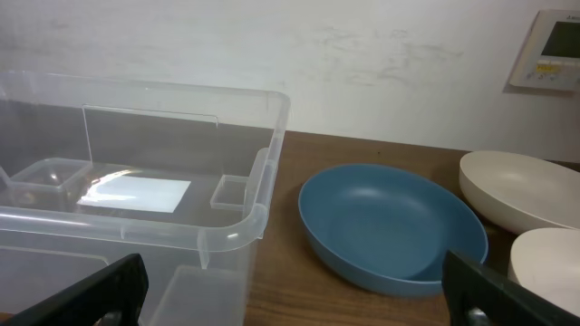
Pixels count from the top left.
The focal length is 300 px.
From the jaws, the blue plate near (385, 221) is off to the right as seen in the photo.
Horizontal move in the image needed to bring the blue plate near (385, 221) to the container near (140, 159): left.
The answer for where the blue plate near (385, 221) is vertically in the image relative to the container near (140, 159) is down.
